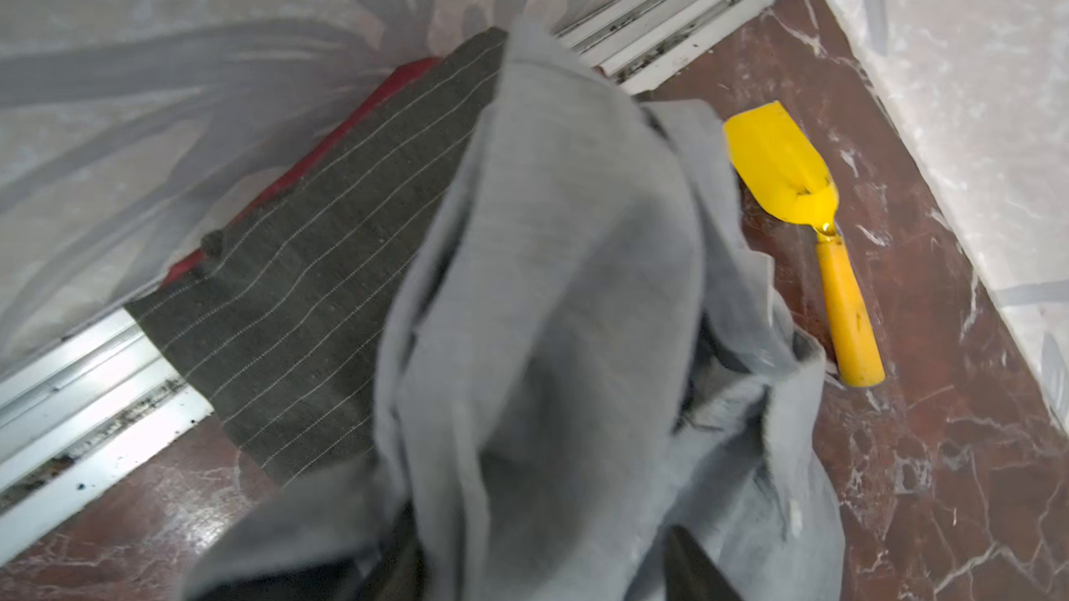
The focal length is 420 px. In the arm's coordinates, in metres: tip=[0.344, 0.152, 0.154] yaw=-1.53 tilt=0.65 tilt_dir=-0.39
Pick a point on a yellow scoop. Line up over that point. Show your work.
Yellow scoop: pixel (793, 174)
Going straight down, the gripper lands at: (465, 445)
Gap right in the image ≈ 0.212 m
Gap up in the image ≈ 0.159 m
Image right, in the arm's axes = (cos(yaw), sin(yaw)) = (cos(-1.53), sin(-1.53)) = (0.041, -0.999)
Image up, in the arm's axes = (-sin(yaw), cos(yaw)) = (0.999, 0.041)
Move = gap right · image right + gap up · image up = 0.212 · (0.041, -0.999) + 0.159 · (0.999, 0.041) = (0.168, -0.205) m
New position = tip + move = (0.344, 0.152) + (0.168, -0.205) = (0.512, -0.053) m
Length of the move = √(0.168² + (-0.205)²) = 0.265 m
Lined up before moving (within 0.02 m)? 0.265 ≥ 0.02, so no
